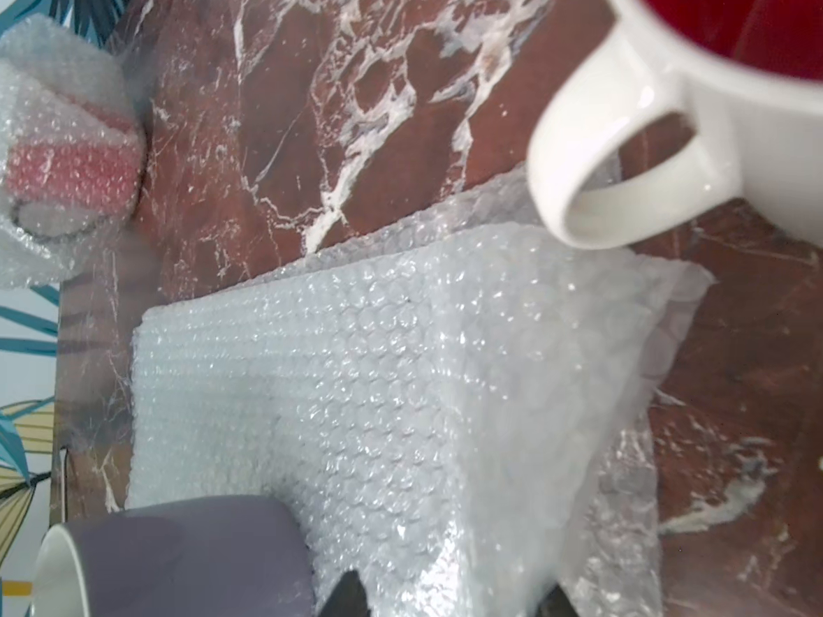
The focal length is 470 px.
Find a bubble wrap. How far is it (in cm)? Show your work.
Position in the image: (56, 151)
Endpoints: (49, 282), (65, 30)
Apparent size = √((65 − 49)² + (282 − 30)²) = 253 px
Physical size ≈ 20.4 cm
Depth = focal length × physical size ÷ apparent size = 470 × 20.4 ÷ 253 = 37.9 cm
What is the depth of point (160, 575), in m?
0.174
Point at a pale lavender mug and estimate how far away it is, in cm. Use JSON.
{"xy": [172, 599], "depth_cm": 17.3}
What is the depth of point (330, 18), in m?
0.244
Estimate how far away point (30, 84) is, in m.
0.341
